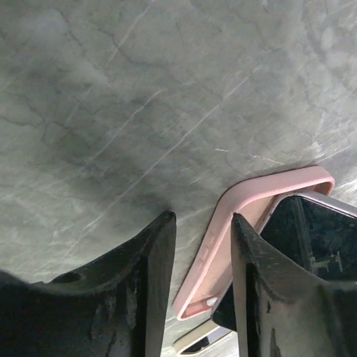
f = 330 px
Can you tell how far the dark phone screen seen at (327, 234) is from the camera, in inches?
approximately 6.7 in
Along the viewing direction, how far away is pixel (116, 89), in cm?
approximately 9.2 cm
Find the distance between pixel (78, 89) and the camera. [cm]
approximately 8.8 cm
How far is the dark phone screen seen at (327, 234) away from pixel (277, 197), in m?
approximately 0.034 m
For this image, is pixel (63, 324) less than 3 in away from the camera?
yep
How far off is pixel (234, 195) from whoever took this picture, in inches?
approximately 6.2 in
